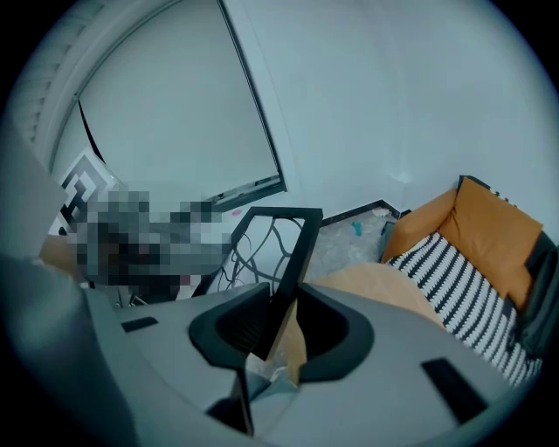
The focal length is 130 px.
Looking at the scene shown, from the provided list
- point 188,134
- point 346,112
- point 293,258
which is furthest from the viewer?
point 188,134

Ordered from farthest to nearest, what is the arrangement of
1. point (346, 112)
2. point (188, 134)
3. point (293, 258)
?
point (188, 134) > point (346, 112) > point (293, 258)

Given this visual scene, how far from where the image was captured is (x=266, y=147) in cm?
95.1

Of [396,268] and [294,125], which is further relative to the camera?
[294,125]

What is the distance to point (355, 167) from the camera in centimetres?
98.4

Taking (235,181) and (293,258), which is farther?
(235,181)

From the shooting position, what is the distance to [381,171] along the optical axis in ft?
3.37

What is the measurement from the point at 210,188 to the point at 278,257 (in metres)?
1.20

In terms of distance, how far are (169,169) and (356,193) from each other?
1.74 metres

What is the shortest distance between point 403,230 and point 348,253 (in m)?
0.60

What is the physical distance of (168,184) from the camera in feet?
3.28

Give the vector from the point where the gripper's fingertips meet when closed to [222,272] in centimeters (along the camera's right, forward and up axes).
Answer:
(-6.1, 2.8, -0.6)

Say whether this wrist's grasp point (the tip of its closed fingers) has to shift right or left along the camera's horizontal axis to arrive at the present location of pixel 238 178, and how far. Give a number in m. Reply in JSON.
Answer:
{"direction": "left", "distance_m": 0.372}

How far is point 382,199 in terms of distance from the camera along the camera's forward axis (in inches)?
47.22

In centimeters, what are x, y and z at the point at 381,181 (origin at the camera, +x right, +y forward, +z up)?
(97.1, 108.5, 38.9)

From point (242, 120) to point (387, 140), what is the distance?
121.2cm

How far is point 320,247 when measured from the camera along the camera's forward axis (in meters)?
1.13

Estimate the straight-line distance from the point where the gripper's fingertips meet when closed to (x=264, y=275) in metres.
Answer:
0.02

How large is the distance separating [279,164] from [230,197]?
0.72 m

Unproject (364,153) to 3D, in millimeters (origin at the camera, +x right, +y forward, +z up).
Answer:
(684, 919, 562)

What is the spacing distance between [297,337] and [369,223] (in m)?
1.19

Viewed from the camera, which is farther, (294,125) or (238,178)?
(238,178)

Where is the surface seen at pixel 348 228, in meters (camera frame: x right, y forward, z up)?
(0.644, 1.192, -0.074)

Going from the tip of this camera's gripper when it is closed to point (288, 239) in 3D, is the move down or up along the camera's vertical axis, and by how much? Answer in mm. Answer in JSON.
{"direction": "up", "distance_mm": 33}

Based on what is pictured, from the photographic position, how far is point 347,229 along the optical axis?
3.902 feet

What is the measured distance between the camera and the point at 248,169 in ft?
3.38

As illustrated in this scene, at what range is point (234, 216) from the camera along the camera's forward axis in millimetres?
1236
